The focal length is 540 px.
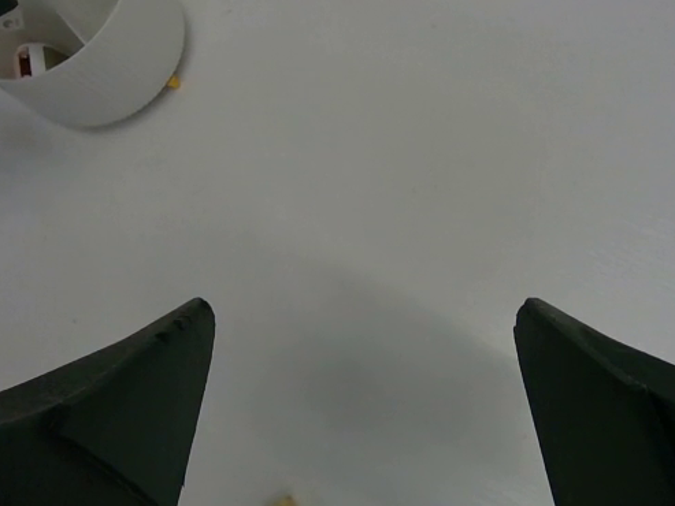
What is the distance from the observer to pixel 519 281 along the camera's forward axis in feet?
1.111

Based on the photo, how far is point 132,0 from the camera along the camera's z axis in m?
0.366

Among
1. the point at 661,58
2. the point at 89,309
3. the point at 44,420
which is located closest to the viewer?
the point at 44,420

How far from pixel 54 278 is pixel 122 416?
15.20 inches

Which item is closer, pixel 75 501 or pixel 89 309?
pixel 75 501

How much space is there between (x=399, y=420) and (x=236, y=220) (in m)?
0.183

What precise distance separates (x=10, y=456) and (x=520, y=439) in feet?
0.998

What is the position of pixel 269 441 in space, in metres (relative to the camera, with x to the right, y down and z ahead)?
(-0.044, 0.123, 0.360)

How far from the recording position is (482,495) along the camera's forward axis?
318mm

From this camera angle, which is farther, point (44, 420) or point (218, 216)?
point (218, 216)

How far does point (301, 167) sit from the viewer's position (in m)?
0.399

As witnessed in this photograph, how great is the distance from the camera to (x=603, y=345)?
0.338ft

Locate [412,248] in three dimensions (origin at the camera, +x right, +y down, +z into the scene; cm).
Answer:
(5.1, -0.3, 36.3)

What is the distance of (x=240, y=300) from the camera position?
388 mm

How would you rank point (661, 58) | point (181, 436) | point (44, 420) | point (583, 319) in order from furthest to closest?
point (661, 58)
point (583, 319)
point (181, 436)
point (44, 420)

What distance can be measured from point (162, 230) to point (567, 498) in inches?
14.32

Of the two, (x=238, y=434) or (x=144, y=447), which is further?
(x=238, y=434)

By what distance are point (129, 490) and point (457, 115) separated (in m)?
0.333

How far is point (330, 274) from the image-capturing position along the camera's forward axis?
0.374m

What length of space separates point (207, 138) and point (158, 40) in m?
0.080

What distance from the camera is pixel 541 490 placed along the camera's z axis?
310 mm

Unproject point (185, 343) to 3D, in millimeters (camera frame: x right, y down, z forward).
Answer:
(-35, 21, 129)

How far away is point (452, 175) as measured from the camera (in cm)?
36.7
